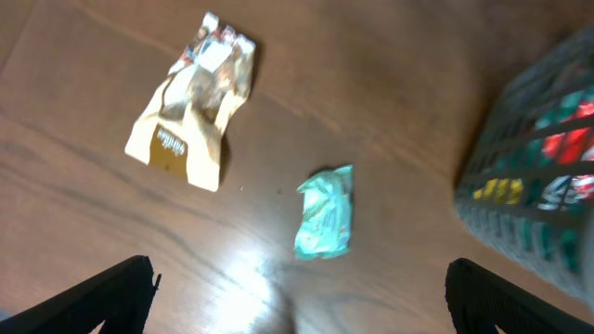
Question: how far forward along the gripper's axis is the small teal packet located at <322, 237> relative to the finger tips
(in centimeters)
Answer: 23.1cm

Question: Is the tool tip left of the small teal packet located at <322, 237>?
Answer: yes

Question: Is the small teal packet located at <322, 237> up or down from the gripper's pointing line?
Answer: down

